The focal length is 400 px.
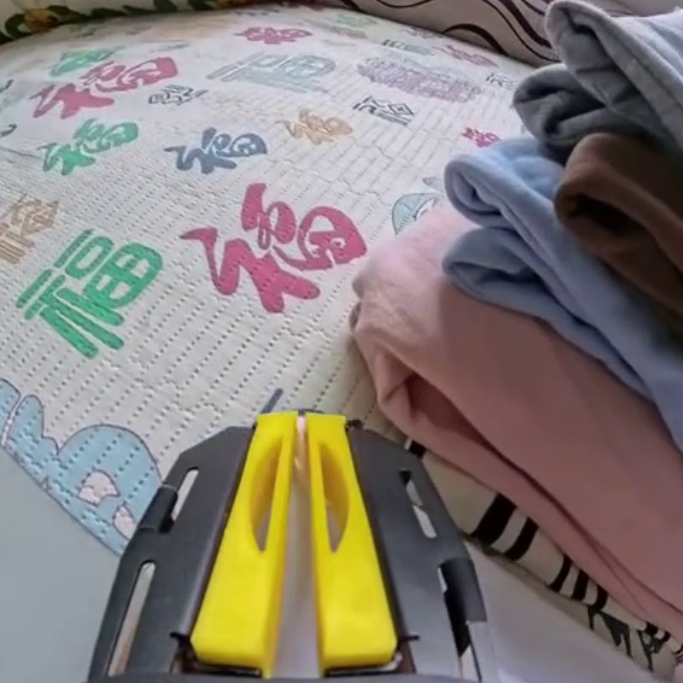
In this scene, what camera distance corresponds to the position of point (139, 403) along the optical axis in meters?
0.225

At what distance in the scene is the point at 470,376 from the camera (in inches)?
8.27

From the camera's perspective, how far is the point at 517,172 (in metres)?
0.178

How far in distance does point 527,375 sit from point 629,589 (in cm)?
16.2

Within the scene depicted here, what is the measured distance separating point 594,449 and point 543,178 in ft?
0.472

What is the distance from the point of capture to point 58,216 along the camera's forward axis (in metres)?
0.312

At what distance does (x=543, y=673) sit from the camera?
6.57 inches

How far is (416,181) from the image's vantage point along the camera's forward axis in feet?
1.262

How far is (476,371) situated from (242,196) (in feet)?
0.829

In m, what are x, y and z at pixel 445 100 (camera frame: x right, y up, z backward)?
(0.155, 0.352, -0.523)

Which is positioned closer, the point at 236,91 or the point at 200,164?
the point at 200,164

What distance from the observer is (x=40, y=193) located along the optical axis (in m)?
0.330

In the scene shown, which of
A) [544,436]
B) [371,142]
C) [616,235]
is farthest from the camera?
[371,142]

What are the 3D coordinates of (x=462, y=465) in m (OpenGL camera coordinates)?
(0.069, -0.067, -0.212)

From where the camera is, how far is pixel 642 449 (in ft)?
0.617

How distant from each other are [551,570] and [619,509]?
5.6 centimetres

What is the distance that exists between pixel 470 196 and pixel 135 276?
23.9 centimetres

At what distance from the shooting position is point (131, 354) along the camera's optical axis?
0.244m

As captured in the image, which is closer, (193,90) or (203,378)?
(203,378)

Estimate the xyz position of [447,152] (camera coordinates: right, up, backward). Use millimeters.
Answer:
(123, 216, -429)

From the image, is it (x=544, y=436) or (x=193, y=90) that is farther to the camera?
(x=193, y=90)

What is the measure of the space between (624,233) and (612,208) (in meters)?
0.012

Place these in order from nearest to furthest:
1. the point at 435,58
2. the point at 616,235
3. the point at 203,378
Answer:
the point at 616,235 < the point at 203,378 < the point at 435,58
